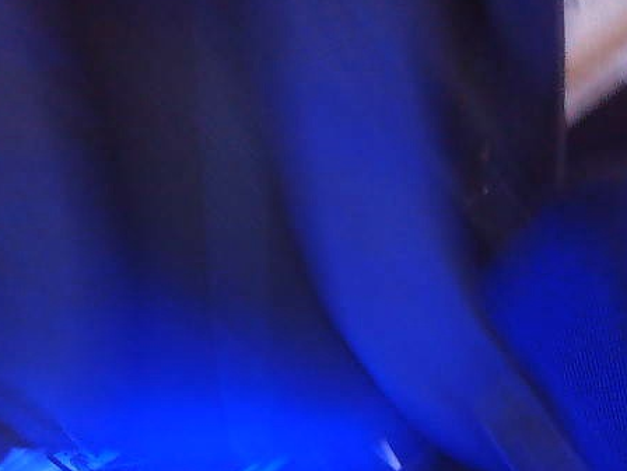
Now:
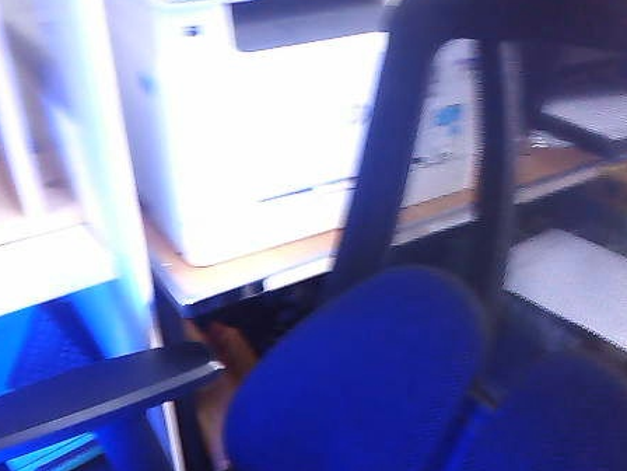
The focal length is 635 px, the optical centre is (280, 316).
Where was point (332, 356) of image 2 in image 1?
[527, 310]
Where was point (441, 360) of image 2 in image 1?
out of view
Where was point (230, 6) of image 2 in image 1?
out of view
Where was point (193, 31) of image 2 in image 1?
out of view
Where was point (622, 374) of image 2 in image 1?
out of view
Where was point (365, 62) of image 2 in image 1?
out of view
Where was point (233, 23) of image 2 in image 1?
out of view
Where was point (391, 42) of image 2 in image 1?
out of view
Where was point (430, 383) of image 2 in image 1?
out of view
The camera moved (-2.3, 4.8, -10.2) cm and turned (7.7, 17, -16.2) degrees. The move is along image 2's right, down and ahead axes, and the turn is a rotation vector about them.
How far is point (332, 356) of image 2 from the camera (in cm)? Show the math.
Match in image 1: (527, 310)
Lens distortion: small
With the camera's turn undone = (527, 310) rotated by (-7.7, -17, 16.2) degrees = (312, 433)
Parallax in y = 433 - 356 = 77 px
Pixels from centre = 433 - 316 = 117 px
Depth = (focal length * move down - pixels from centre * move ahead) / parallax = (635 * 4.8 - 117 * (-10.2)) / 77 = (3048 - (-1193.4)) / 77 = 4241.4 / 77 = 55.1 cm
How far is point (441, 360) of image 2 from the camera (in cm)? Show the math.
Match in image 1: out of view, so can't triangulate
Depth by eye ~ 46.6 cm
